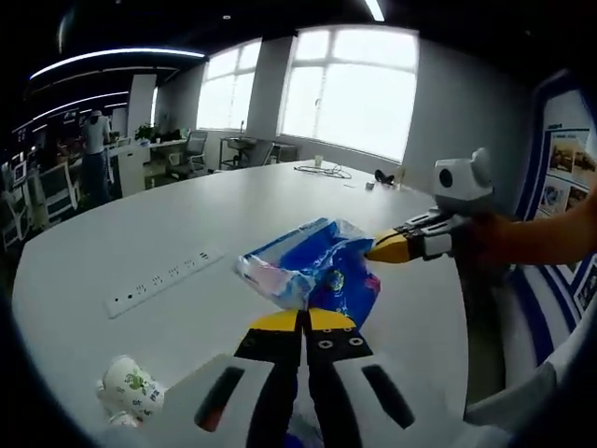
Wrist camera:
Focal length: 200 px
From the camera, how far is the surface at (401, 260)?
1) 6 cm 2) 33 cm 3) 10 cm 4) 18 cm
4)
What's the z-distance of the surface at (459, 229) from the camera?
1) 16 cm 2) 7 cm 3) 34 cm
1)
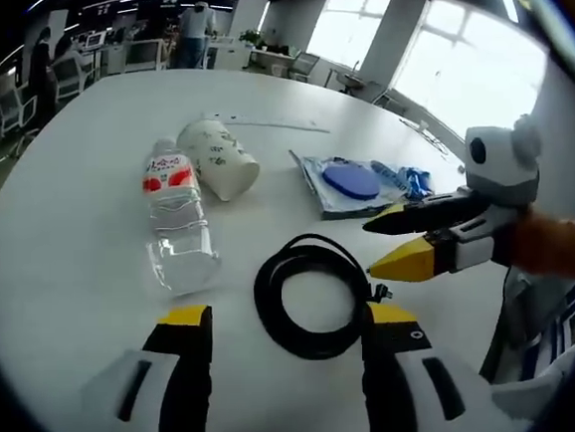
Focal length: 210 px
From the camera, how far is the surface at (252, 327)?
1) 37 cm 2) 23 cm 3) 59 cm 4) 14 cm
4)
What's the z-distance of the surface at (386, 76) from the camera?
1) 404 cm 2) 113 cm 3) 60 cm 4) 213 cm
4)
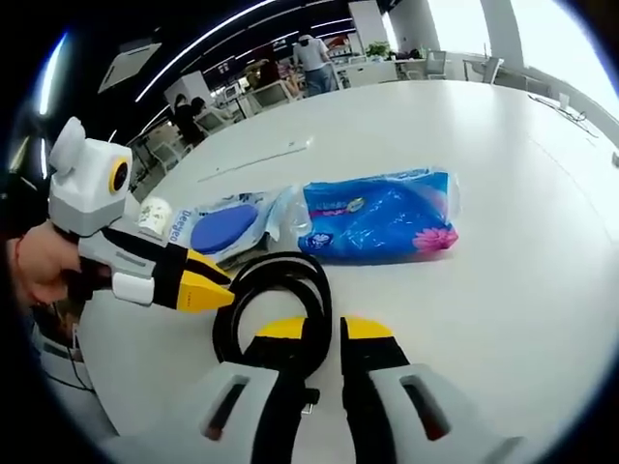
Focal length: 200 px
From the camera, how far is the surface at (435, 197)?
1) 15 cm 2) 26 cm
1)
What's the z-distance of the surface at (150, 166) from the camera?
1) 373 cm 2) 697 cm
1)
